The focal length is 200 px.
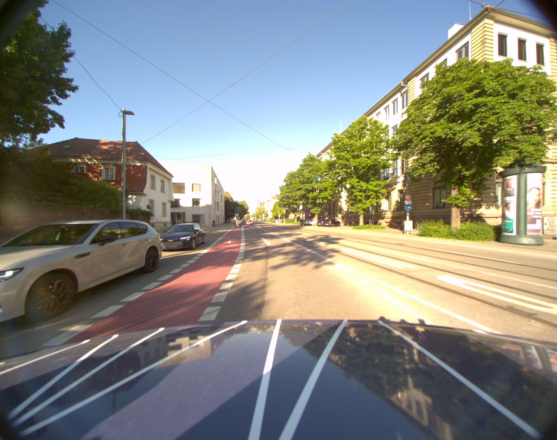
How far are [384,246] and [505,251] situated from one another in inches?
216

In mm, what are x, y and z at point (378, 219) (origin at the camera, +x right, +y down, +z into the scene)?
(15591, -422, 30864)

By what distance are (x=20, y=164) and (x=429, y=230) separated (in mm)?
27052

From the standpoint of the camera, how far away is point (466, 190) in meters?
13.3

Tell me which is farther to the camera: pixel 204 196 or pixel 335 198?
pixel 204 196

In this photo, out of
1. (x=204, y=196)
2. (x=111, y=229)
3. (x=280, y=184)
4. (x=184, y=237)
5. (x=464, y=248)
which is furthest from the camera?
(x=280, y=184)

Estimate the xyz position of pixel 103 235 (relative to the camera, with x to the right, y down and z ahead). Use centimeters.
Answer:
(-440, 33, 487)

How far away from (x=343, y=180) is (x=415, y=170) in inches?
471

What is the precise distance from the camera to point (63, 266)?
348 cm

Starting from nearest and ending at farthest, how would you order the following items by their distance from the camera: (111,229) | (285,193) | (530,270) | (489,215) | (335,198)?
1. (111,229)
2. (530,270)
3. (489,215)
4. (335,198)
5. (285,193)

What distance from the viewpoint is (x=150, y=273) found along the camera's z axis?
6.05 meters

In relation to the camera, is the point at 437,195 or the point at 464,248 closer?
the point at 464,248

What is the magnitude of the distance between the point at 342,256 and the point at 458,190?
12581mm

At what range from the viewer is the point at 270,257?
28.7 feet

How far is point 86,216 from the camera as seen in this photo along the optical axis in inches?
492

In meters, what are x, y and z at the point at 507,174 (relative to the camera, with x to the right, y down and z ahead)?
(13.35, -2.81, 11.48)

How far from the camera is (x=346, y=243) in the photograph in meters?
12.7

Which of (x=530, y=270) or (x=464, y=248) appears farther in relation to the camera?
(x=464, y=248)

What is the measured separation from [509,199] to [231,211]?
245 ft

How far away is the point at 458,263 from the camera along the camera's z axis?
723cm

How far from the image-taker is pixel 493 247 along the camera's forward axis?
11474mm

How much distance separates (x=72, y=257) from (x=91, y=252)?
1.19ft

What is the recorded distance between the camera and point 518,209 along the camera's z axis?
1105 cm
